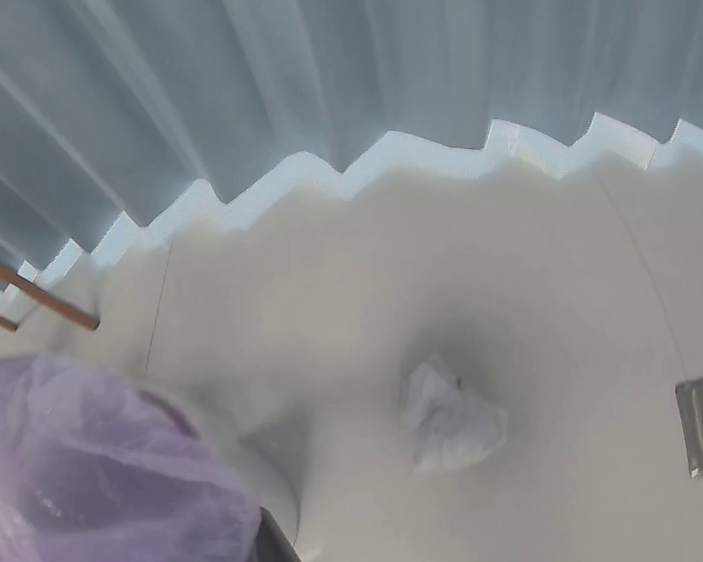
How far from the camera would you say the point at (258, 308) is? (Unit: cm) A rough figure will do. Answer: About 53 cm.
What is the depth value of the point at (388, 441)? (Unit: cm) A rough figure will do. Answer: 40 cm or so.
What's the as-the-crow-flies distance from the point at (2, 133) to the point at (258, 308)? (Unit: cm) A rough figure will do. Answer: 58 cm or so.
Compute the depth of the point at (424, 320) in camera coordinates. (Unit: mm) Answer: The depth is 483 mm.
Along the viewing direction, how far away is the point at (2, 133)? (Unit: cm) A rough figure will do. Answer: 41 cm or so.
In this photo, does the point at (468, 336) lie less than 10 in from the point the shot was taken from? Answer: no
